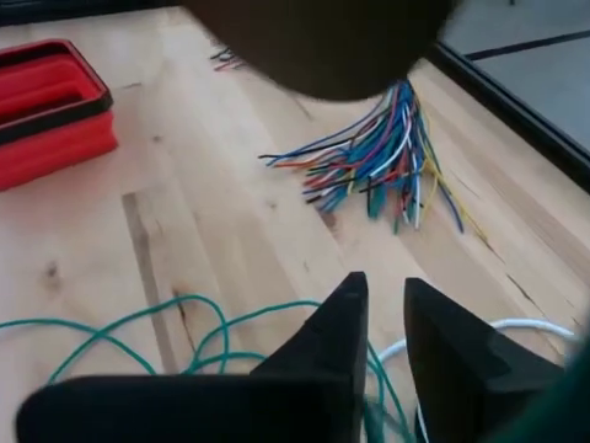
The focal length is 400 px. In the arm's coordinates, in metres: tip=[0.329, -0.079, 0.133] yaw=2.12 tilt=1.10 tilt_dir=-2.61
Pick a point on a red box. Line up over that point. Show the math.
Red box: pixel (32, 94)
Going straight down, the gripper lands at: (360, 434)
Offset right in the picture ~ -0.290 m
Offset up in the picture ~ 0.260 m
Picture right, in the arm's axes = (cos(yaw), sin(yaw)) = (cos(2.12), sin(2.12)) = (-0.522, 0.853)
Picture up, in the arm's axes = (-sin(yaw), cos(yaw)) = (-0.853, -0.522)
Move = offset right * picture right + offset up * picture up = -0.290 * (-0.522, 0.853) + 0.260 * (-0.853, -0.522) = (-0.070, -0.383) m
Goal = tip + move = (0.329, -0.079) + (-0.070, -0.383) = (0.259, -0.462) m
Distance to move = sqrt((-0.070)**2 + (-0.383)**2) = 0.389 m
Already lined up (within 0.02 m)? 0.389 >= 0.02, so no
